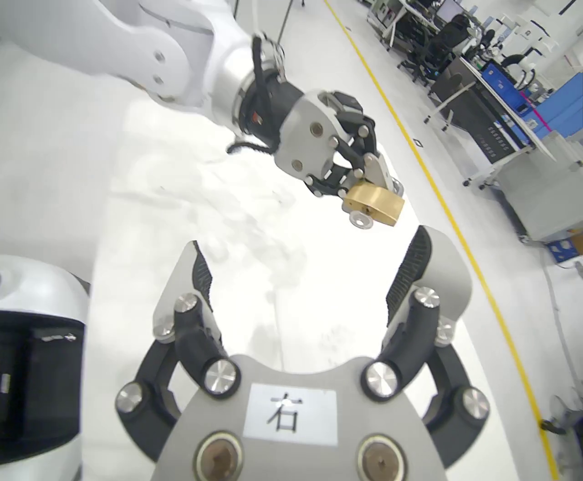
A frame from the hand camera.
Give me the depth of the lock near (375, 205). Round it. 17 centimetres
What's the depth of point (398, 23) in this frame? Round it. 393 centimetres
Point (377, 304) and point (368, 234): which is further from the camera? Point (368, 234)
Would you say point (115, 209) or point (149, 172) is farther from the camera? Point (149, 172)
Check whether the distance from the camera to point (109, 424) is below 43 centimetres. Yep
